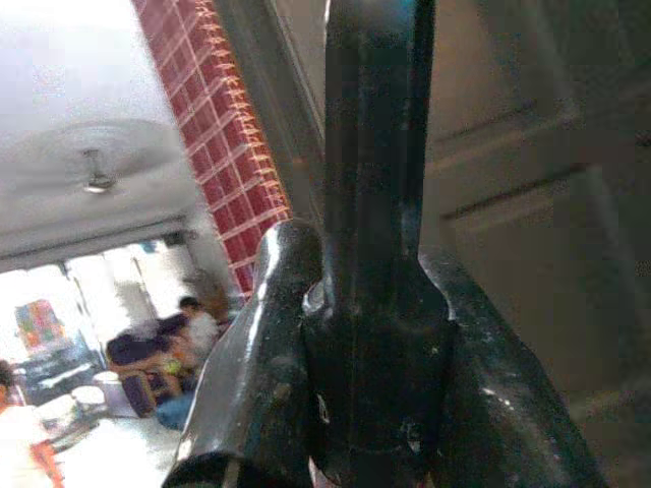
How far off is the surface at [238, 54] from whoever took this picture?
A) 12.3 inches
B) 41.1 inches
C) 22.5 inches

C

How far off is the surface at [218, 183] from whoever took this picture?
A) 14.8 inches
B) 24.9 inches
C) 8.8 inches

B

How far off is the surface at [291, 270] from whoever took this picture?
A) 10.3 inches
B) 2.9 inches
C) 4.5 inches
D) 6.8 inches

B

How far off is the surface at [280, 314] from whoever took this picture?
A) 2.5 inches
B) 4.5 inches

A

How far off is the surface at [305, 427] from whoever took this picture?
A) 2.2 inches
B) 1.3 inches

A

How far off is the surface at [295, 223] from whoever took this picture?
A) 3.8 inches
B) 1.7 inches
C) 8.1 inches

A

